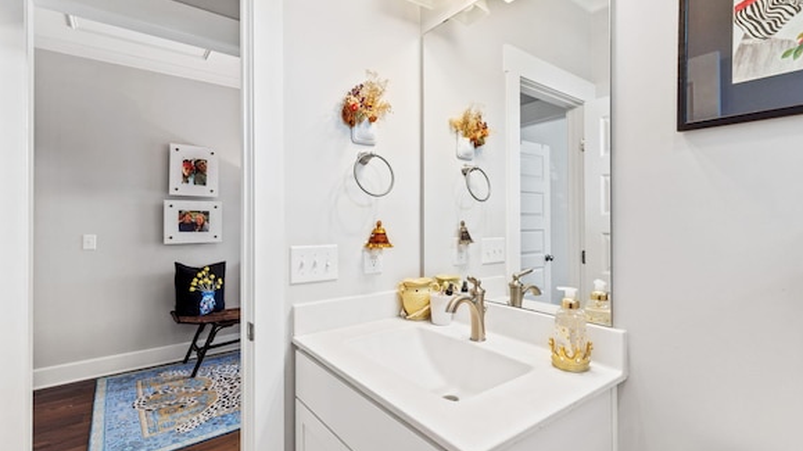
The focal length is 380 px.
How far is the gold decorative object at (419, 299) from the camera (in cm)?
149.3
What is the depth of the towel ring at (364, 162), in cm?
145.9
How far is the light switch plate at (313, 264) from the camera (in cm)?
131.7
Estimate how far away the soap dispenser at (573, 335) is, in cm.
100.4
